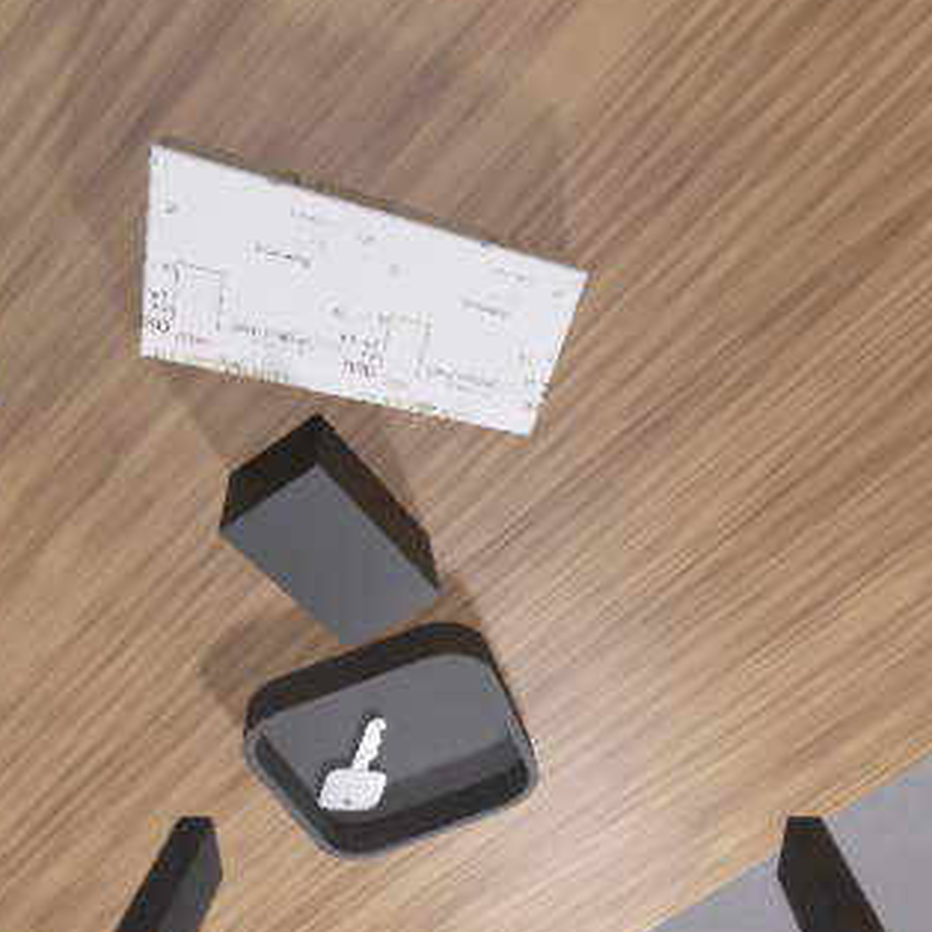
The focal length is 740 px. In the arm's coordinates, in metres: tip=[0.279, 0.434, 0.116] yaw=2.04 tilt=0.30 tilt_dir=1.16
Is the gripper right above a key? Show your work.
Key: pixel (357, 776)
Where the gripper would land: (414, 446)
Gap right in the picture ≈ -0.038 m
Gap up in the picture ≈ -0.162 m
Picture right, in the arm's axes = (cos(yaw), sin(yaw)) = (cos(2.04), sin(2.04)) = (-0.452, 0.892)
Picture up, in the arm's axes = (-sin(yaw), cos(yaw)) = (-0.892, -0.452)
Move = gap right · picture right + gap up · picture up = -0.038 · (-0.452, 0.892) + (-0.162) · (-0.892, -0.452) = (0.162, 0.039) m
Goal = tip + move = (0.279, 0.434) + (0.162, 0.039) = (0.441, 0.473) m
Length of the move = √(0.162² + 0.039²) = 0.167 m
Lined up (within 0.02 m)? 0.167 ≥ 0.02, so no
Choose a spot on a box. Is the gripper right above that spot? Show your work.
Box: pixel (345, 292)
Where the gripper would land: (414, 446)
Gap right in the picture ≈ -0.018 m
Gap up in the picture ≈ 0.060 m
Picture right, in the arm's axes = (cos(yaw), sin(yaw)) = (cos(2.04), sin(2.04)) = (-0.452, 0.892)
Picture up, in the arm's axes = (-sin(yaw), cos(yaw)) = (-0.892, -0.452)
Move = gap right · picture right + gap up · picture up = -0.018 · (-0.452, 0.892) + 0.060 · (-0.892, -0.452) = (-0.045, -0.043) m
Goal = tip + move = (0.279, 0.434) + (-0.045, -0.043) = (0.234, 0.391) m
Length of the move = √((-0.045)² + (-0.043)²) = 0.062 m
Lined up (within 0.02 m)? 0.062 ≥ 0.02, so no
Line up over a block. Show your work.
Block: pixel (330, 532)
Where the gripper would land: (414, 446)
Gap right in the picture ≈ -0.030 m
Gap up in the picture ≈ -0.007 m
Picture right, in the arm's axes = (cos(yaw), sin(yaw)) = (cos(2.04), sin(2.04)) = (-0.452, 0.892)
Picture up, in the arm's axes = (-sin(yaw), cos(yaw)) = (-0.892, -0.452)
Move = gap right · picture right + gap up · picture up = -0.030 · (-0.452, 0.892) + (-0.007) · (-0.892, -0.452) = (0.020, -0.024) m
Goal = tip + move = (0.279, 0.434) + (0.020, -0.024) = (0.299, 0.410) m
Length of the move = √(0.020² + (-0.024)²) = 0.031 m
Already lined up (within 0.02 m)? 0.031 ≥ 0.02, so no
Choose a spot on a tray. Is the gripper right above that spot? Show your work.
Tray: pixel (419, 740)
Where the gripper would land: (414, 446)
Gap right in the picture ≈ -0.008 m
Gap up in the picture ≈ -0.148 m
Picture right, in the arm's axes = (cos(yaw), sin(yaw)) = (cos(2.04), sin(2.04)) = (-0.452, 0.892)
Picture up, in the arm's axes = (-sin(yaw), cos(yaw)) = (-0.892, -0.452)
Move = gap right · picture right + gap up · picture up = -0.008 · (-0.452, 0.892) + (-0.148) · (-0.892, -0.452) = (0.136, 0.060) m
Goal = tip + move = (0.279, 0.434) + (0.136, 0.060) = (0.415, 0.494) m
Length of the move = √(0.136² + 0.060²) = 0.149 m
Lined up (within 0.02 m)? 0.149 ≥ 0.02, so no
